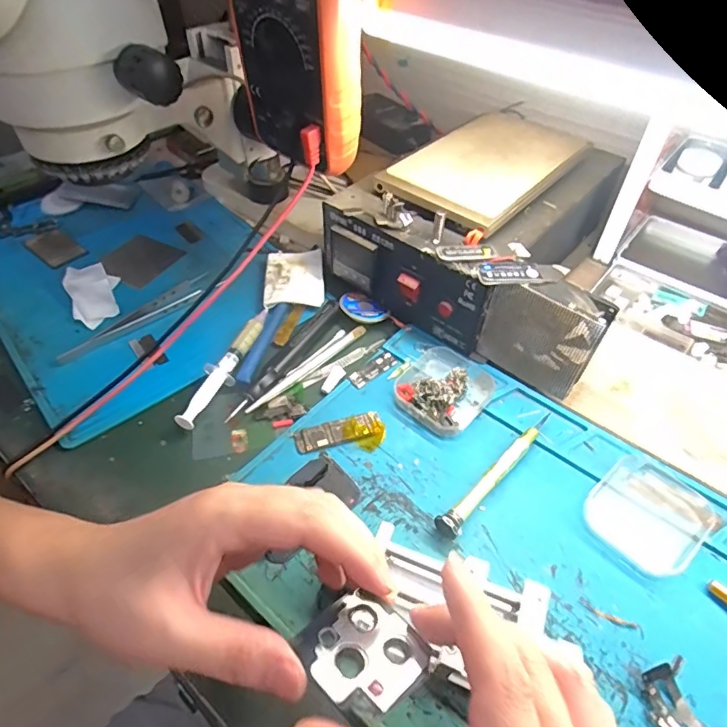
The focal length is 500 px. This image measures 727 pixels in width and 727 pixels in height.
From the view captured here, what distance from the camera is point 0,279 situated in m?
0.477

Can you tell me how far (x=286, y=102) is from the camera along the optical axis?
0.336m

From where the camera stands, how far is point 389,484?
0.342 m

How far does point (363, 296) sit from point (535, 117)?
0.306 m

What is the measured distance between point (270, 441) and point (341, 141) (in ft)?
0.704

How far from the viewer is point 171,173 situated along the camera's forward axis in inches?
24.04

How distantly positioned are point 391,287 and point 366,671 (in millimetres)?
295

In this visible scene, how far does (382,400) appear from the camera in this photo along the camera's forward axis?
0.391m

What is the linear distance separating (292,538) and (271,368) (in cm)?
19.7

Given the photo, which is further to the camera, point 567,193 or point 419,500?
point 567,193

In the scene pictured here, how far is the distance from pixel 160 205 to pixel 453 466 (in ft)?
1.396

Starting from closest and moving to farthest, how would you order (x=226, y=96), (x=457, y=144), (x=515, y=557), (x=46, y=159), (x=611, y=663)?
(x=611, y=663) < (x=515, y=557) < (x=46, y=159) < (x=226, y=96) < (x=457, y=144)

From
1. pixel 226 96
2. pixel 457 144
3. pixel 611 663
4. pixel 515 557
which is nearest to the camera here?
pixel 611 663

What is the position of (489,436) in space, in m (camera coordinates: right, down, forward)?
(0.093, 0.054, 0.369)

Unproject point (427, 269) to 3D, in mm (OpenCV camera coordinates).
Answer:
(50, -73, 391)

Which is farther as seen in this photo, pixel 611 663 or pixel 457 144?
pixel 457 144

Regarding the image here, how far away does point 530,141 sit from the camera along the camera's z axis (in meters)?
0.470

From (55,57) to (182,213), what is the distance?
253mm

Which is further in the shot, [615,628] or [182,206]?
[182,206]

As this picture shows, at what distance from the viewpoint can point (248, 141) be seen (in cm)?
46.1

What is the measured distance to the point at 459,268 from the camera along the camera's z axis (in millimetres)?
367

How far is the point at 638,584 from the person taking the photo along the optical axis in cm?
30.0

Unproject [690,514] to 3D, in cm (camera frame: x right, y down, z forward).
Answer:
(21.2, 9.8, 32.5)
